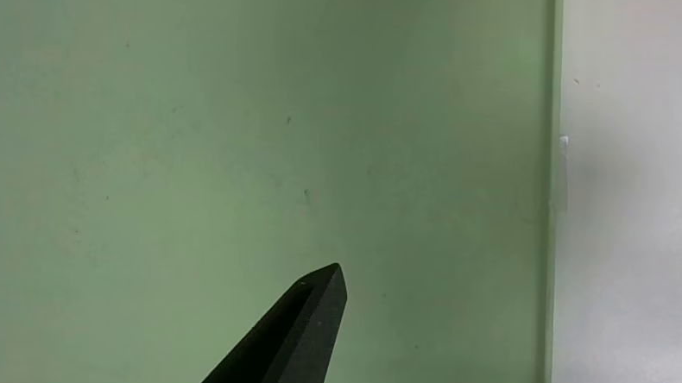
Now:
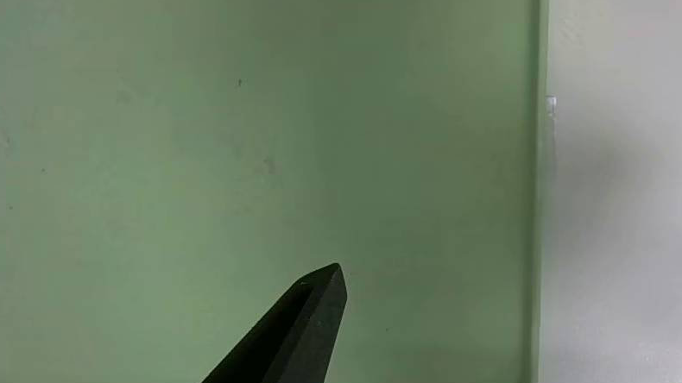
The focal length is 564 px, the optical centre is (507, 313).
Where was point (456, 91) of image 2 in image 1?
[477, 124]
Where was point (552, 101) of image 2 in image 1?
[566, 134]
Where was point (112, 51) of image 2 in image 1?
[164, 87]
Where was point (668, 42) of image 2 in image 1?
[674, 82]
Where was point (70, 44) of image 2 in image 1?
[127, 81]
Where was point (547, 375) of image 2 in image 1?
out of view
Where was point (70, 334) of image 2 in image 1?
[111, 346]
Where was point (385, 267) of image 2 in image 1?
[408, 287]
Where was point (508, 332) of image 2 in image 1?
[522, 349]
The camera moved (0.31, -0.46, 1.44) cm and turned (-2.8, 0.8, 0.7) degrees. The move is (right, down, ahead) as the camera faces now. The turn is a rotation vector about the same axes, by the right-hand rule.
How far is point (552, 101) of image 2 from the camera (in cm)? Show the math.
In image 1: (566, 134)
Lens distortion: small
Corrected for the turn = (566, 134) rotated by (2.8, -0.8, -0.7) degrees = (557, 103)
Shift in x = 557 - 552 = 5 px, too small to triangulate
Depth by eye ~ 21.8 cm
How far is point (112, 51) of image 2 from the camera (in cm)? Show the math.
In image 1: (164, 87)
Lens distortion: small
Corrected for the turn = (164, 87) rotated by (2.8, -0.8, -0.7) degrees = (143, 57)
Shift in x = 143 - 112 = 31 px
Pixels from centre = 143 - 507 = -364 px
Depth = (focal length * move right - pixels from centre * move ahead) / shift = (564 * 0.31 - (-364) * 1.44) / 31 = (174.84 - (-524.16)) / 31 = 699 / 31 = 22.5 cm
